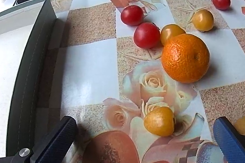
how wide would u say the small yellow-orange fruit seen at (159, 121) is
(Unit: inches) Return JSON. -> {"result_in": 0.8}
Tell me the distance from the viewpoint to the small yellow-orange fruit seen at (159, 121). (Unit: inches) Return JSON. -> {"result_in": 4.0}
